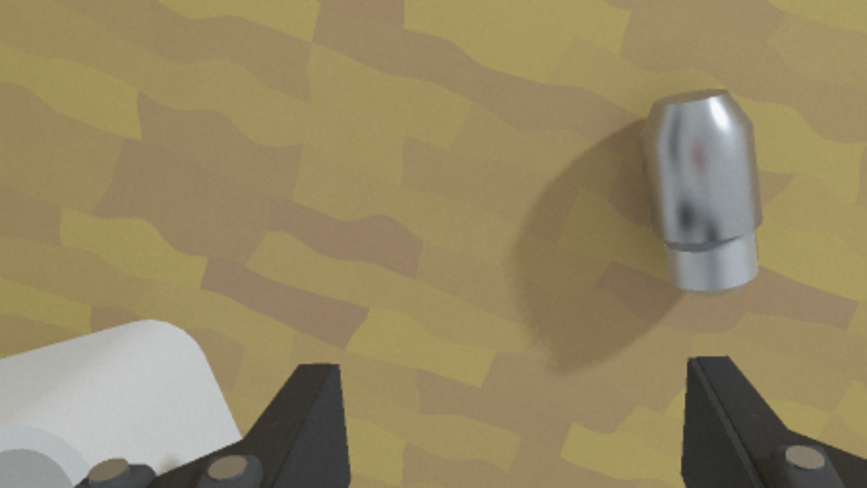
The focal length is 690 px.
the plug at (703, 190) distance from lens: 13cm.
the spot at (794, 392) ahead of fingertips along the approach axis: 4cm.
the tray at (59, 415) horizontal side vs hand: Left.
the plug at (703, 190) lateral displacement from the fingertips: Right by 4cm.
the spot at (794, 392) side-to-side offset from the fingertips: Right by 7cm.
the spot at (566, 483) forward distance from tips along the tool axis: 4cm.
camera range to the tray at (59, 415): 13cm.
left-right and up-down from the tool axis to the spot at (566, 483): Right by 1cm and down by 5cm.
